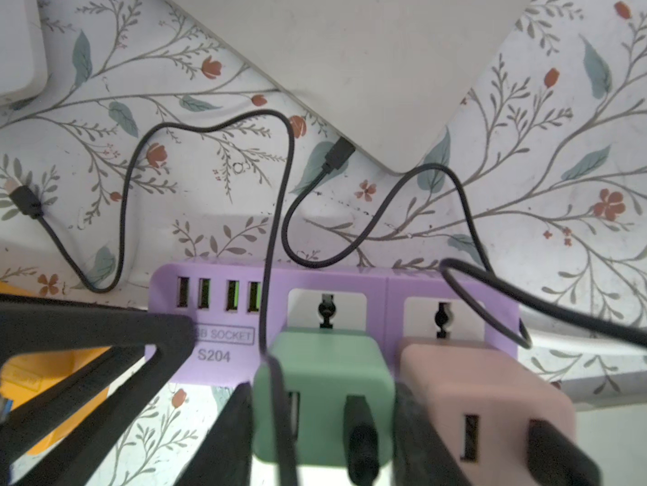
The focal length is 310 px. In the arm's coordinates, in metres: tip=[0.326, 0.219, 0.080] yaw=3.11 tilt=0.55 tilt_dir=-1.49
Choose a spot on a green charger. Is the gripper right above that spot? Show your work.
Green charger: pixel (327, 374)
Going straight down, the gripper lands at: (323, 403)
Offset right in the image ≈ 0.002 m
Offset up in the image ≈ 0.010 m
Image right, in the arm's axes = (cos(yaw), sin(yaw)) = (cos(3.11), sin(3.11)) = (-1.000, 0.032)
Image up, in the arm's axes = (-sin(yaw), cos(yaw)) = (-0.032, -1.000)
Move = offset right × image right + offset up × image up = 0.002 × (-1.000, 0.032) + 0.010 × (-0.032, -1.000) = (-0.002, -0.010) m
Goal = tip + move = (0.326, 0.219) + (-0.002, -0.010) = (0.324, 0.209) m
Distance to move = √((-0.002)² + (-0.010)²) = 0.010 m
Lined up (within 0.02 m)? 0.010 < 0.02, so yes
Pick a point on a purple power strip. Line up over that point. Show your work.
Purple power strip: pixel (224, 360)
Going straight down, the gripper lands at: (323, 403)
Offset right in the image ≈ -0.045 m
Offset up in the image ≈ 0.001 m
Image right, in the arm's axes = (cos(yaw), sin(yaw)) = (cos(3.11), sin(3.11)) = (-1.000, 0.032)
Image up, in the arm's axes = (-sin(yaw), cos(yaw)) = (-0.032, -1.000)
Move = offset right × image right + offset up × image up = -0.045 × (-1.000, 0.032) + 0.001 × (-0.032, -1.000) = (0.045, -0.002) m
Goal = tip + move = (0.326, 0.219) + (0.045, -0.002) = (0.371, 0.217) m
Distance to move = √(0.045² + (-0.002)²) = 0.045 m
Lined up before the move (within 0.02 m)? 0.045 ≥ 0.02, so no
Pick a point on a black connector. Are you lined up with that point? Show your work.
Black connector: pixel (23, 197)
Going straight down, the gripper lands at: (323, 403)
Offset right in the image ≈ -0.166 m
Offset up in the image ≈ 0.071 m
Image right, in the arm's axes = (cos(yaw), sin(yaw)) = (cos(3.11), sin(3.11)) = (-1.000, 0.032)
Image up, in the arm's axes = (-sin(yaw), cos(yaw)) = (-0.032, -1.000)
Move = offset right × image right + offset up × image up = -0.166 × (-1.000, 0.032) + 0.071 × (-0.032, -1.000) = (0.164, -0.076) m
Goal = tip + move = (0.326, 0.219) + (0.164, -0.076) = (0.490, 0.143) m
Distance to move = √(0.164² + (-0.076)²) = 0.181 m
Lined up (within 0.02 m)? 0.181 ≥ 0.02, so no
